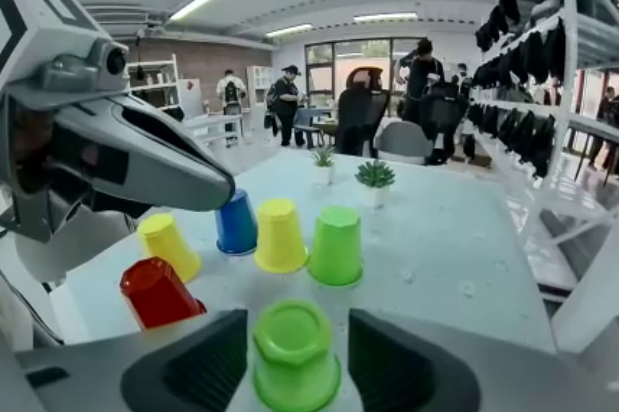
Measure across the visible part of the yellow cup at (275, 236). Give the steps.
Real size ≈ 5.0 cm
Edges: (258, 236), (300, 236)
Size in pixels = 300 - 258 = 42 px
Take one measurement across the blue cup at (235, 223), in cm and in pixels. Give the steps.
Real size ≈ 9.0 cm
Edges: (235, 190), (235, 254)
Size in pixels = 254 - 190 = 64 px
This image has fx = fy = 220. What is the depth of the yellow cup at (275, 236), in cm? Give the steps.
Distance = focal length · real size / size in pixels = 220 · 5.0 / 42 = 26.2 cm
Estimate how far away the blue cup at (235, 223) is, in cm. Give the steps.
Distance = focal length · real size / size in pixels = 220 · 9.0 / 64 = 30.9 cm
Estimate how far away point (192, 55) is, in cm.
384.1
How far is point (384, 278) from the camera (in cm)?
24.7
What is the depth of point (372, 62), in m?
4.581
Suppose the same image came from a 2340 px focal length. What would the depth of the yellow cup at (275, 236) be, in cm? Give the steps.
Distance = focal length · real size / size in pixels = 2340 · 5.0 / 42 = 278.6 cm
